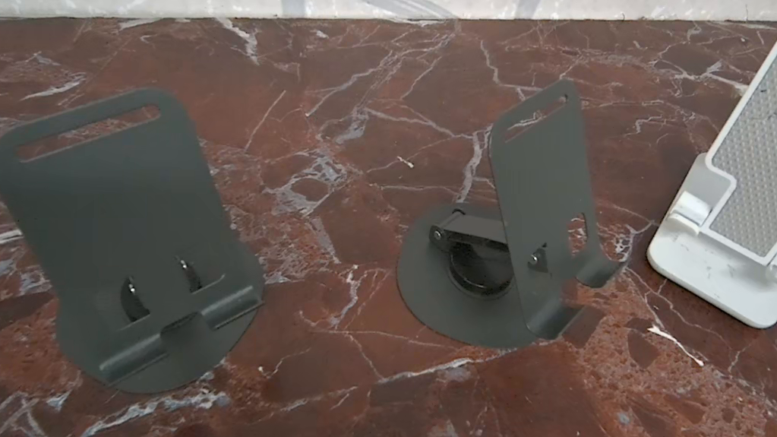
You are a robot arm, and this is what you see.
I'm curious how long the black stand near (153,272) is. 11.0 cm
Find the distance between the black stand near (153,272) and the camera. 18.2 cm
